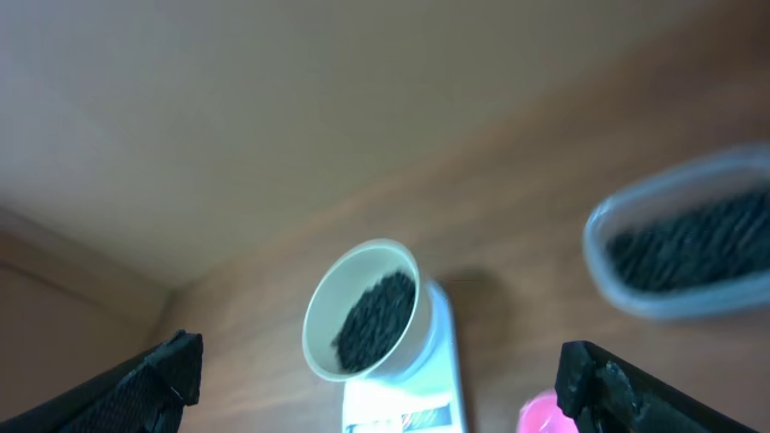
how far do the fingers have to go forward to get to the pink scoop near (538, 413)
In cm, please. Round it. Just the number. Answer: 17
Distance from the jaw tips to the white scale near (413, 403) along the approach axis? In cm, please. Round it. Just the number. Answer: 23
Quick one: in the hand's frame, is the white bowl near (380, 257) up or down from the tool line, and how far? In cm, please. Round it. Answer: down by 19
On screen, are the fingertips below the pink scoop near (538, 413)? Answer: no
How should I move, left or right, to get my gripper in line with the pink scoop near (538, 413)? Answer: right
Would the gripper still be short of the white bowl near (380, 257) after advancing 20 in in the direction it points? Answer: no
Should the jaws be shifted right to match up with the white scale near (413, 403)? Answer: yes
